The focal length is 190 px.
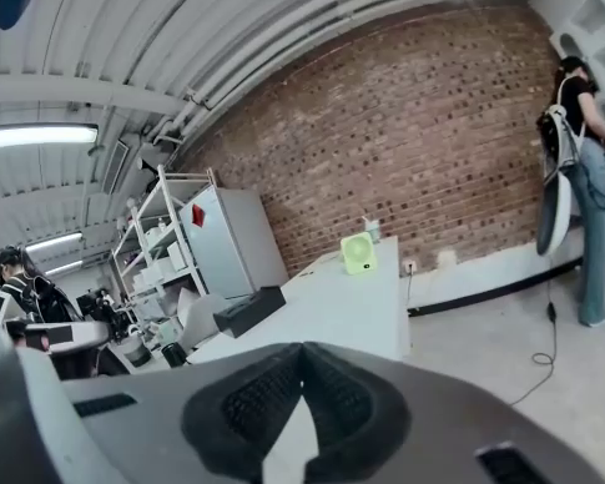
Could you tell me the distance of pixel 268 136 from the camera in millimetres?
1685

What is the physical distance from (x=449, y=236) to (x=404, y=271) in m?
0.451

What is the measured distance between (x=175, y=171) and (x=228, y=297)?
215.7 centimetres

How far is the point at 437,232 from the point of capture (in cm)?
127.5

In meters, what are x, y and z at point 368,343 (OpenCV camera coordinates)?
(0.135, 0.207, 0.346)

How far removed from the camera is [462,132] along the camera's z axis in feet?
3.426

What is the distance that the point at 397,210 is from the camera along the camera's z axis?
4.510 ft

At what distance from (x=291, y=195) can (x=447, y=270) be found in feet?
4.853

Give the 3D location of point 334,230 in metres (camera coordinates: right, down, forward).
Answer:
(0.279, -0.102, 1.614)

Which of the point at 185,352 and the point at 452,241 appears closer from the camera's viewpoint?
the point at 185,352

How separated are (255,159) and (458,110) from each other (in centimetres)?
181.5

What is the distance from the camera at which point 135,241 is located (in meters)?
2.682

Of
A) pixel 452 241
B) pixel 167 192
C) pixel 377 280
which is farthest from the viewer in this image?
pixel 167 192

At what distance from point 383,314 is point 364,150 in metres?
1.347

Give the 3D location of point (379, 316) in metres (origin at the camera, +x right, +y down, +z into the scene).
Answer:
(0.190, 0.182, 0.426)

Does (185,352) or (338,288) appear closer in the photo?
(338,288)

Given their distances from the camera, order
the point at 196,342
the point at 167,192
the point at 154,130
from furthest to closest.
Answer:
1. the point at 154,130
2. the point at 167,192
3. the point at 196,342

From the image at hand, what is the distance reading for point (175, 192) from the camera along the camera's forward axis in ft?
5.933

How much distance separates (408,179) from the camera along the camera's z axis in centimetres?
129.3

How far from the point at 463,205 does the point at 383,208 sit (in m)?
0.617

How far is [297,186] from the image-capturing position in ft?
5.504

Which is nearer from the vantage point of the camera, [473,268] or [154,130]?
[473,268]

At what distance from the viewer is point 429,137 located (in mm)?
1158
